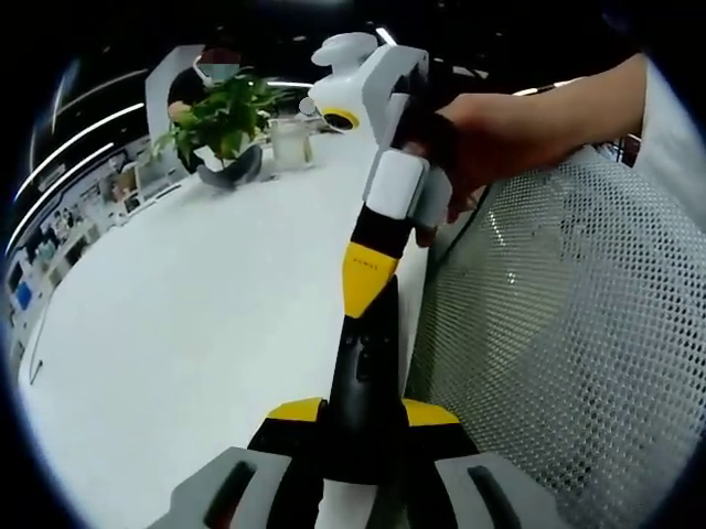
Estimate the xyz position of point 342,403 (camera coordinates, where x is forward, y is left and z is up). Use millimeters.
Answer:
(101, 11, -59)

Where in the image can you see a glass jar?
[289, 142]

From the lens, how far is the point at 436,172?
0.351 feet

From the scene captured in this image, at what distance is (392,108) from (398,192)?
0.150 ft

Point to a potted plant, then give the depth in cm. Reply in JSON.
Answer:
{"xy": [218, 120], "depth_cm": 38.3}

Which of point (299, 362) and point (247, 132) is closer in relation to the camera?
point (299, 362)

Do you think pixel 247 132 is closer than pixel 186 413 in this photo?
No

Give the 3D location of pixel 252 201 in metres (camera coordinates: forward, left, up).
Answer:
(0.380, 0.209, 0.150)

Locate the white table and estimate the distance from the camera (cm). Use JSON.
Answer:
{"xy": [186, 321], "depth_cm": 17.2}

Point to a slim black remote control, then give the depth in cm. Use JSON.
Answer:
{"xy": [370, 369], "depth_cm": 11.2}

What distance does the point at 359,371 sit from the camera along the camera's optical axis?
0.11 metres

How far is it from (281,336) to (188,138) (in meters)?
0.60

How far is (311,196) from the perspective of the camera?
370 mm

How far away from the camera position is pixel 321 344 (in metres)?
0.16

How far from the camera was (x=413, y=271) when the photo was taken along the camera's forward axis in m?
0.21

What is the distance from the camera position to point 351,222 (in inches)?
11.56

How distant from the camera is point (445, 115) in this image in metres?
0.10

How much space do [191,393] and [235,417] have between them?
45mm

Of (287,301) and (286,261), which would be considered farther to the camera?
(286,261)

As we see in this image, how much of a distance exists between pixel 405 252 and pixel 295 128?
1.464ft

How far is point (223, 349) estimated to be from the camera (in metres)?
0.15
